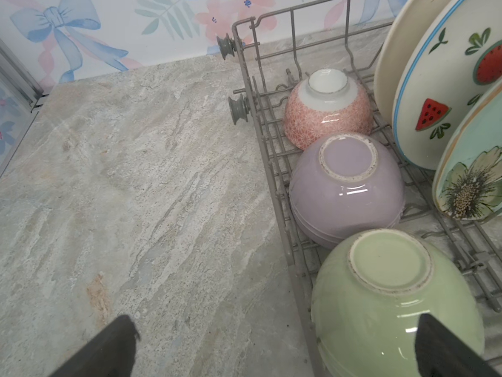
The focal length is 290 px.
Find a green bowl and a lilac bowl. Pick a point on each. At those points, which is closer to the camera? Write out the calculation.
Green bowl: pixel (387, 278), depth ≈ 17.4 cm
Lilac bowl: pixel (347, 181), depth ≈ 24.1 cm
Compare the depths: 17.4 < 24.1
Closer: green bowl
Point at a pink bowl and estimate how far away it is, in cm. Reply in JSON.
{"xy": [328, 104], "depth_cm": 32.2}
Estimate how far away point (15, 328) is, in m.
0.278
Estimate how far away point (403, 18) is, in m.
0.242
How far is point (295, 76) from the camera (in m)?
0.458
